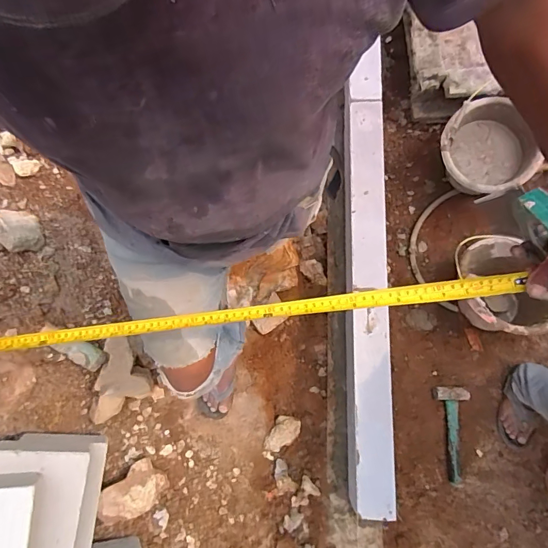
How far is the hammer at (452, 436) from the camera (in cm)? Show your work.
Opposite edges: (452, 386), (452, 485)
Physical size across the view ≈ 30.3 cm
Size in the image = 485 - 386 = 99 px
Focal length ≈ 400 px
Depth = focal length · physical size / size in the image = 400 · 30.3 / 99 = 122.4 cm
